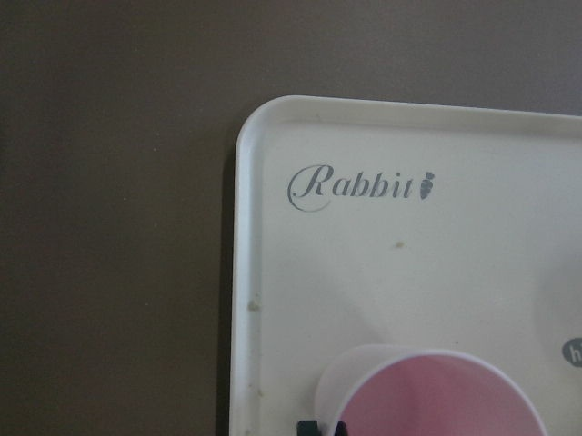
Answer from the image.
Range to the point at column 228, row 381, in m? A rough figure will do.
approximately 0.21 meters
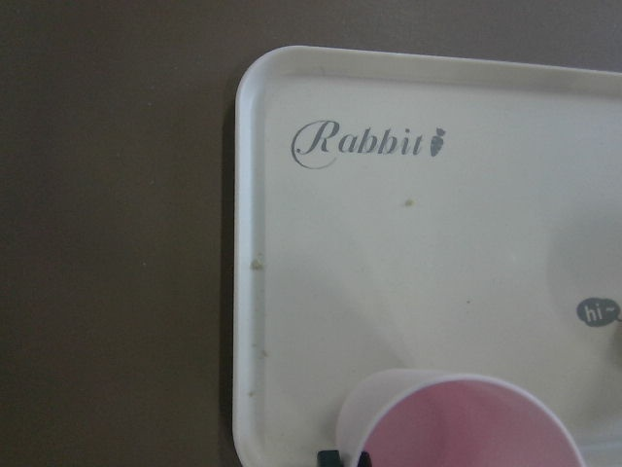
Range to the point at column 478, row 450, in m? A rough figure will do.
approximately 0.21 meters
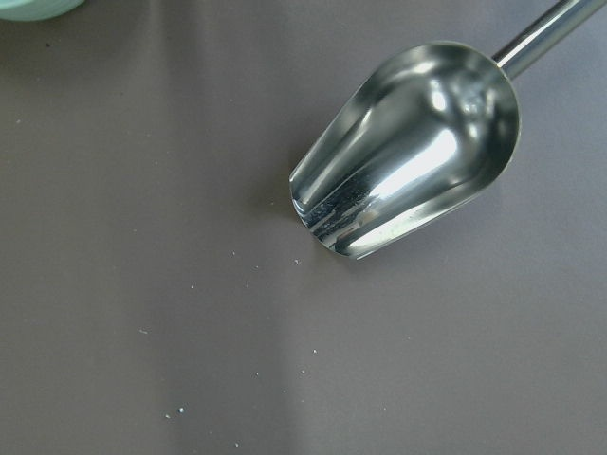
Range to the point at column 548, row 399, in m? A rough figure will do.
approximately 0.29 meters
